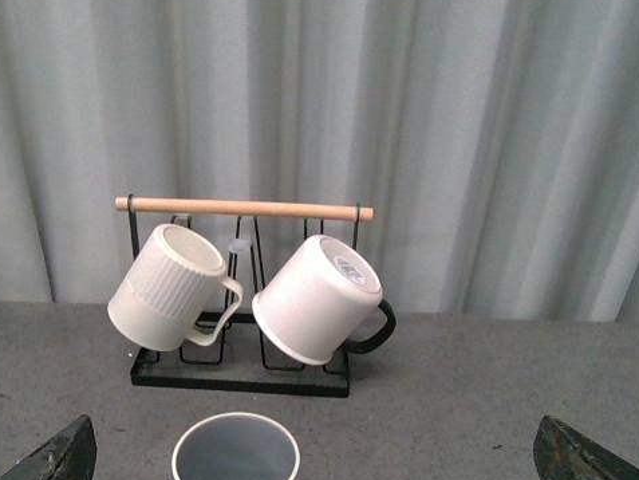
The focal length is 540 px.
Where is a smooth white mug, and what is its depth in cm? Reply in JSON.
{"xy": [177, 270], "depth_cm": 46.1}
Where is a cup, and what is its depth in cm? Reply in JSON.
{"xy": [235, 463], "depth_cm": 40.6}
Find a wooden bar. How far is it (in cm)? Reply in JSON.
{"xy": [169, 205], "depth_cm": 52.1}
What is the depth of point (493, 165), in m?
0.63
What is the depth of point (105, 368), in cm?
57.8
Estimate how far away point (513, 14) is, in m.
0.53
